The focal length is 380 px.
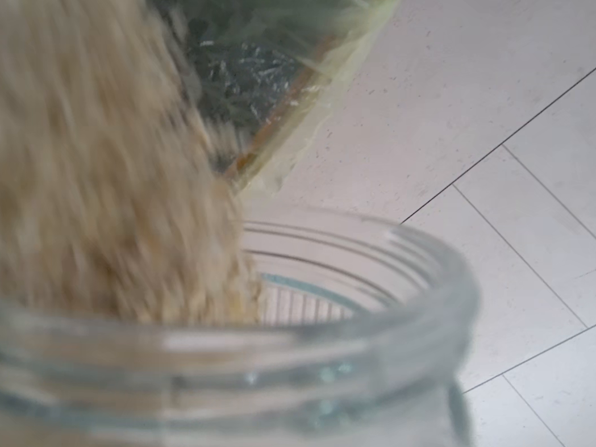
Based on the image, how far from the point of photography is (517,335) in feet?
1.17

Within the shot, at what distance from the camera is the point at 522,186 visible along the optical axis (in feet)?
1.14

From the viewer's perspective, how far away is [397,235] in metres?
0.36

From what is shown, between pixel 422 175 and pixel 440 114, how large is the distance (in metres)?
0.04

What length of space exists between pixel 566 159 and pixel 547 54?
0.226 ft

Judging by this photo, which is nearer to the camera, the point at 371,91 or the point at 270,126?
the point at 270,126

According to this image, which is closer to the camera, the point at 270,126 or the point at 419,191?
the point at 270,126

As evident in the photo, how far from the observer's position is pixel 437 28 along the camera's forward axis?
34.2cm

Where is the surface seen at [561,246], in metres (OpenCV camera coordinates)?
(0.184, 0.019, 0.345)

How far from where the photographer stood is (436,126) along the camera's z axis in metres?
0.35

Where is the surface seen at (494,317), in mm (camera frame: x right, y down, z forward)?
(150, 74, 358)

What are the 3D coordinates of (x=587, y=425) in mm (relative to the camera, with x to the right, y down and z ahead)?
(213, 148, 352)

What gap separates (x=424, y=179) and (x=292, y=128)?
237 millimetres

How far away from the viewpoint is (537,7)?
33.3 centimetres

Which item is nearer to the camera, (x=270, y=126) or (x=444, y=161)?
(x=270, y=126)

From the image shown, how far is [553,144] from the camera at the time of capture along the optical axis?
0.34 meters

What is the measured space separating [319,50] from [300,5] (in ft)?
0.04

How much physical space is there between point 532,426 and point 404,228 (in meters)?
0.18

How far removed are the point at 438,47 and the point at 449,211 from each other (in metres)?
0.12

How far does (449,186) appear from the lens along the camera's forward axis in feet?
1.17

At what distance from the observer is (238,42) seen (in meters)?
0.13
